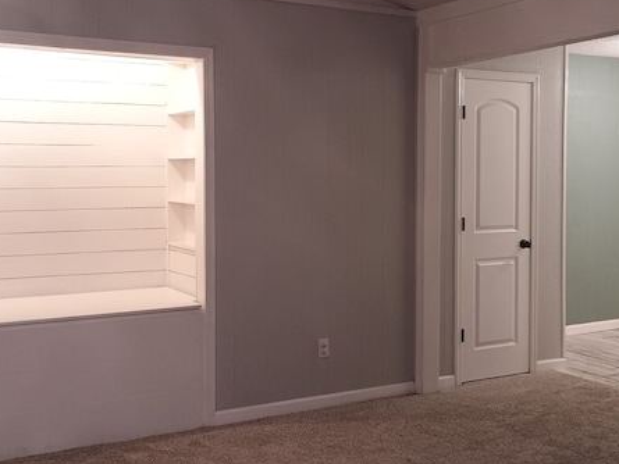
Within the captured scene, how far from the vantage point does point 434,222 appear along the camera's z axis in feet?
16.8

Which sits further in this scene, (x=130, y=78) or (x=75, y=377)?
(x=130, y=78)

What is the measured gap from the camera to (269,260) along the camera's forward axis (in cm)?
460

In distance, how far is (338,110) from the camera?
479 cm

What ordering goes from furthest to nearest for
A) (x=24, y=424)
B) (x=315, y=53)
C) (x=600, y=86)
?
1. (x=600, y=86)
2. (x=315, y=53)
3. (x=24, y=424)

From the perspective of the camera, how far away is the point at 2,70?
175 inches

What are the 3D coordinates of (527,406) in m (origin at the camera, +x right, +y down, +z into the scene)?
(1.26, 1.01, 4.87)

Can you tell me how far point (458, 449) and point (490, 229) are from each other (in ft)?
5.86

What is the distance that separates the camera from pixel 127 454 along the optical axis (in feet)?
13.1

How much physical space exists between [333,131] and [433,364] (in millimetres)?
1592

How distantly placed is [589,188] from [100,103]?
13.9 feet

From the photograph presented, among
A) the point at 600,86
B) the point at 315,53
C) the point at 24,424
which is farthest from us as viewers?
the point at 600,86

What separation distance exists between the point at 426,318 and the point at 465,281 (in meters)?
0.42

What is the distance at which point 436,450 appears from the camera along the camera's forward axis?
4083 mm

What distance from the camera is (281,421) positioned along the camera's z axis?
455cm

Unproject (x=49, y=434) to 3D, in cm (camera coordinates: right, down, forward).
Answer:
(-126, 98, 400)

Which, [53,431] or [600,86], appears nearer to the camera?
[53,431]

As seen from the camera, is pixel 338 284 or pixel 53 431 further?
pixel 338 284

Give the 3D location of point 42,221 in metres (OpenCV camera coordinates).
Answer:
(-1.50, -0.06, 4.59)

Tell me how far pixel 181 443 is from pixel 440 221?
2114 mm

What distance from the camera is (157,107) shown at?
4949mm

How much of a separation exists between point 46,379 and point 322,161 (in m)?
1.91

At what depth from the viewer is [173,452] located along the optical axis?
4.04 m
